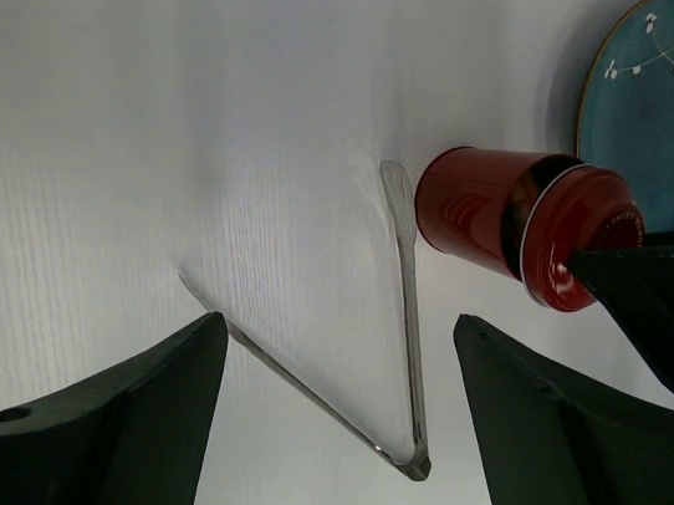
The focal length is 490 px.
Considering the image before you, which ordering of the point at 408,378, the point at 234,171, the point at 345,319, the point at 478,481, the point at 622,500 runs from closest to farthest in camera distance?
the point at 622,500 → the point at 234,171 → the point at 345,319 → the point at 408,378 → the point at 478,481

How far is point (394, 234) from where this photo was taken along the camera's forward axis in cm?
37.1

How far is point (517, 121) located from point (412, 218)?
12.0cm

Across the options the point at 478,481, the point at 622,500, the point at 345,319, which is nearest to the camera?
the point at 622,500

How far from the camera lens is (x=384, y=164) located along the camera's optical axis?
0.354 meters

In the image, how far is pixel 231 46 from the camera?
30.1cm

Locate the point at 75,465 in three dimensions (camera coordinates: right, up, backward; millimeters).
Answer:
(-36, -30, -67)

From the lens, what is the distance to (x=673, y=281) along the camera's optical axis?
0.668 ft

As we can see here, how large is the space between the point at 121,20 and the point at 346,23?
138 mm

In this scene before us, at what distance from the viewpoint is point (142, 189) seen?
0.986 ft

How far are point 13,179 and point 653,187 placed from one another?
0.509 m

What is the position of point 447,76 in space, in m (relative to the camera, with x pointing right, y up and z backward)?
(0.081, 0.130, -0.357)

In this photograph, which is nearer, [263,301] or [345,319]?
[263,301]

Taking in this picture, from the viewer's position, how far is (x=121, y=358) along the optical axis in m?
0.318

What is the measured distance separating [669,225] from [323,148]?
346 millimetres

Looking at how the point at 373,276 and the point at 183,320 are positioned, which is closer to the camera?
the point at 183,320

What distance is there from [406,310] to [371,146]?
0.435 feet

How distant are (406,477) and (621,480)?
16.04 inches

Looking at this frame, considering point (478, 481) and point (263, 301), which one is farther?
point (478, 481)

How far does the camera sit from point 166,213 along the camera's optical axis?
309 mm

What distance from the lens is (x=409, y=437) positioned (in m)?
0.419

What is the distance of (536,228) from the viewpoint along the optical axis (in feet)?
0.851

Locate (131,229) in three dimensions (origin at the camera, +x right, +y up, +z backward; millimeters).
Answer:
(-127, 14, -303)
